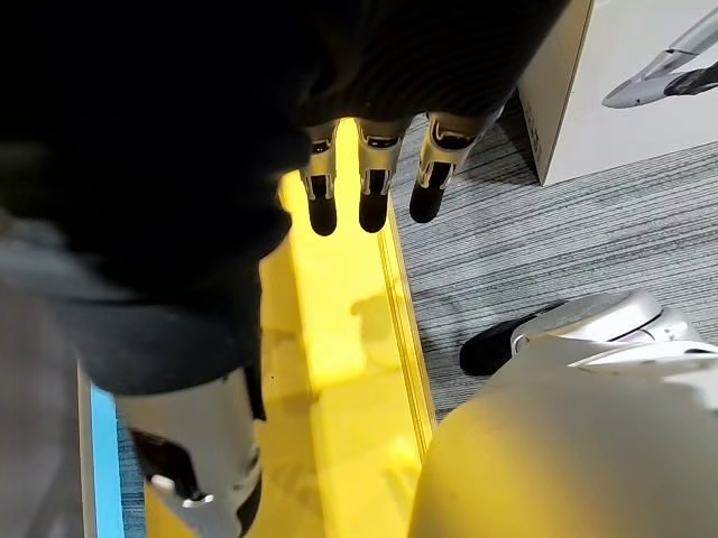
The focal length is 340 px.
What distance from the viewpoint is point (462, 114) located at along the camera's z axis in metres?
0.083

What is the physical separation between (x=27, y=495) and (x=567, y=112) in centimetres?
92.2

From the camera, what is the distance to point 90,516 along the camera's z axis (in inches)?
24.56

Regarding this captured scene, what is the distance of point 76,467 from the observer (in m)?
0.610

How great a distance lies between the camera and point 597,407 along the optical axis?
8.6 centimetres

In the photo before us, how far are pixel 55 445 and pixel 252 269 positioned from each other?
0.785m

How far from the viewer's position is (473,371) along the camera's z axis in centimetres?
53.1

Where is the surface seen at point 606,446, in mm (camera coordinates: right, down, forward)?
(58, 38, 76)

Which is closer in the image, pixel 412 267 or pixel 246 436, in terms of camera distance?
pixel 246 436

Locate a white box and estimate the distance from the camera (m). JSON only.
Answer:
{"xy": [627, 77], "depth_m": 0.291}

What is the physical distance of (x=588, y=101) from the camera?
0.323m

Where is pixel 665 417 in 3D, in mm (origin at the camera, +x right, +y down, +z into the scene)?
(73, 32, 77)

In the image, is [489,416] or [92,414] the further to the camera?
[92,414]

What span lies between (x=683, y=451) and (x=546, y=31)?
9.1cm

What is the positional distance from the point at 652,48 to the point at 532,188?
277 millimetres

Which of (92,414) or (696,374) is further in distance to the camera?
(92,414)

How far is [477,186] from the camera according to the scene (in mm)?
558

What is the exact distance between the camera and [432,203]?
15.8cm
